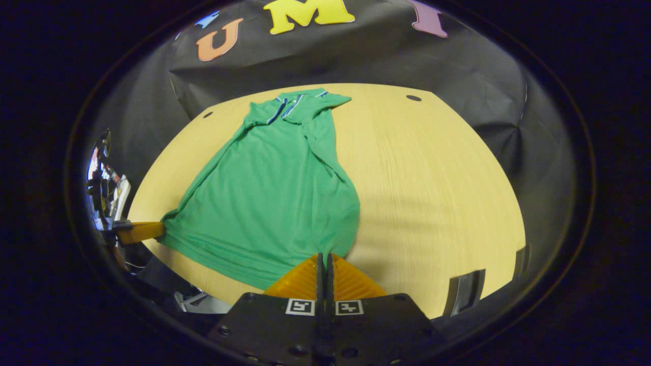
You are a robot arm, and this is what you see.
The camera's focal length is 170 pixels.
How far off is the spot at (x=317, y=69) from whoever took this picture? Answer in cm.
50.8
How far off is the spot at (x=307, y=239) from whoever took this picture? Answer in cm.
19.0
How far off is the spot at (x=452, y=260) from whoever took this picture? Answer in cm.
14.8
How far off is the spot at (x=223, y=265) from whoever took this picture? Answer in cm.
16.8
